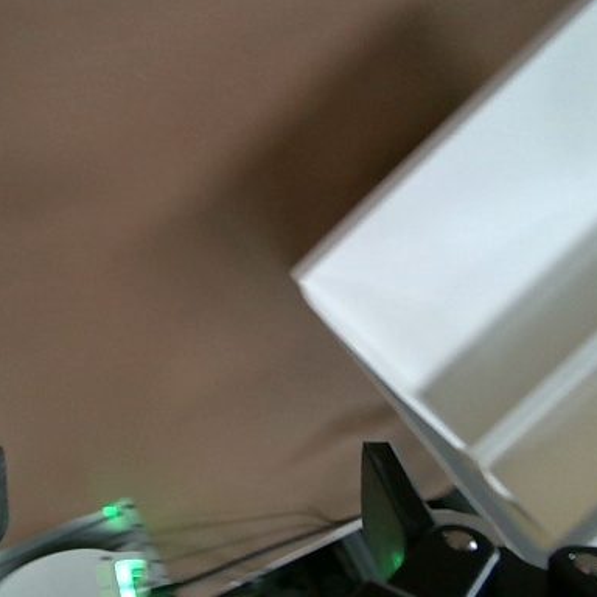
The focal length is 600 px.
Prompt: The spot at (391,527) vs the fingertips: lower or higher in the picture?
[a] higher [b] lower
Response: b

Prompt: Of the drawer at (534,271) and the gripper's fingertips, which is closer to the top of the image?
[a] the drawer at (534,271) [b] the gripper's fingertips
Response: a

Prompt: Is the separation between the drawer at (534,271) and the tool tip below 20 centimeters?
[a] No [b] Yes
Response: a

